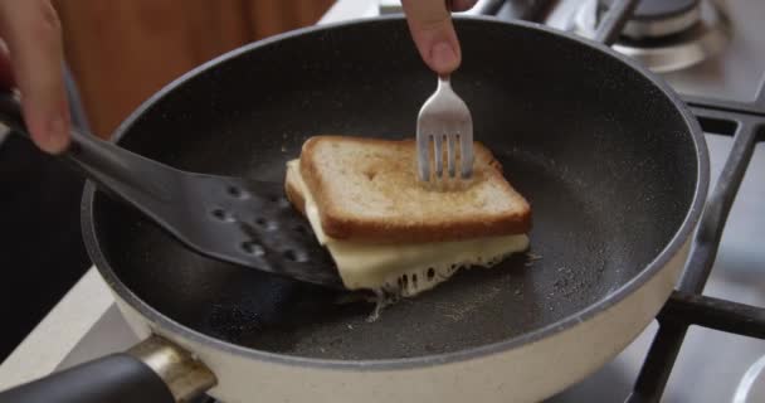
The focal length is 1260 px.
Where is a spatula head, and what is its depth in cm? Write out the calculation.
Location: (244, 227)
Edges: (161, 192), (337, 272)
Span in the image = √((337 − 161)² + (272 − 192)²) = 193 px
Real span ≈ 8.9 cm
Distance = focal length × real span / span in the image = 1260 × 8.9 / 193 = 58.1 cm
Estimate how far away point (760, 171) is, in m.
0.633
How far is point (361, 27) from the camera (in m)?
0.666
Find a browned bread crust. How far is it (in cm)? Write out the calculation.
Location: (399, 197)
Edges: (288, 176), (530, 217)
Span in the image = √((530 − 288)² + (217 − 176)²) = 245 px
Real span ≈ 11.7 cm
Distance = focal length × real span / span in the image = 1260 × 11.7 / 245 = 60.2 cm
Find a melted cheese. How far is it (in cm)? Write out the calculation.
Location: (405, 256)
Edges: (317, 238), (526, 248)
Span in the image = √((526 − 317)² + (248 − 238)²) = 209 px
Real span ≈ 9.7 cm
Distance = focal length × real span / span in the image = 1260 × 9.7 / 209 = 58.5 cm
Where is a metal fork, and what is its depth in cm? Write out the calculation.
Location: (447, 127)
Edges: (442, 176), (443, 76)
Span in the image = √((443 − 442)² + (176 − 76)²) = 100 px
Real span ≈ 4.9 cm
Distance = focal length × real span / span in the image = 1260 × 4.9 / 100 = 61.7 cm
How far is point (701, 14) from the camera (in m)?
0.735
